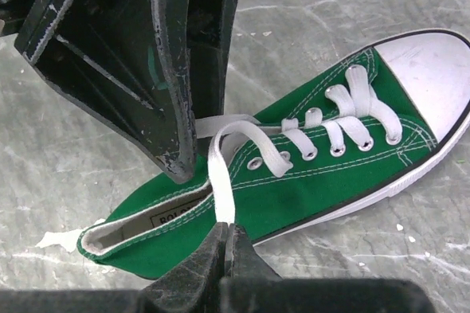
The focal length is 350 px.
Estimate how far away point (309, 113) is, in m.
0.194
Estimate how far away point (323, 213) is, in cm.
21.3
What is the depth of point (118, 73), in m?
0.137
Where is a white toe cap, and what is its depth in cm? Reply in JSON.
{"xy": [432, 60], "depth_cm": 20.2}
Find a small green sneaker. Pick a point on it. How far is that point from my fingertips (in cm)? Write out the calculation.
Where the fingertips would meet: pixel (230, 233), depth ≈ 14.9 cm
Small green sneaker: pixel (385, 109), depth ≈ 19.8 cm
Forward = object depth − fingertip depth = 19.8 − 14.9 = 4.9 cm
Right of the fingertips ≈ 8.8 cm
Down from the fingertips ≈ -6.5 cm
Straight-line distance = √(forward² + right² + down²) = √(4.9² + 8.8² + (-6.5)²) = 12.0 cm
